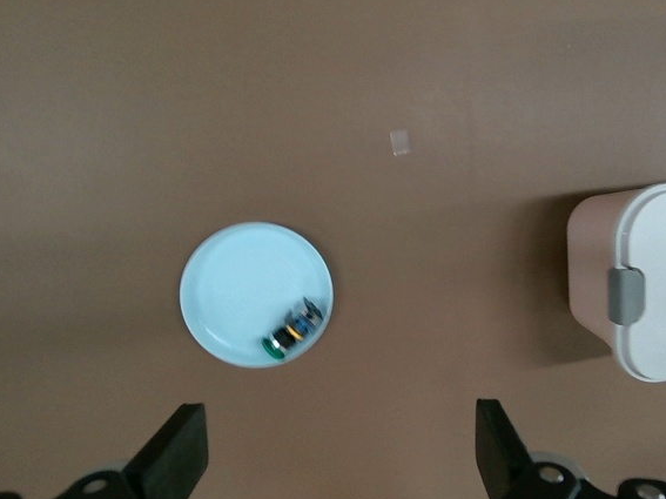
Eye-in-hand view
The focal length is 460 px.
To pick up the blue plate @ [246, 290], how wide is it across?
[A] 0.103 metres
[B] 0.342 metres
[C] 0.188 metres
C
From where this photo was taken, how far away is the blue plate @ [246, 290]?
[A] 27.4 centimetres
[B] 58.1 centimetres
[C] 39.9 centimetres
B
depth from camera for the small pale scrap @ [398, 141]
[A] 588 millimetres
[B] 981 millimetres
A
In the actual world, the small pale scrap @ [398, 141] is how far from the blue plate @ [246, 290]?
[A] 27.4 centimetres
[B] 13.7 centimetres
A
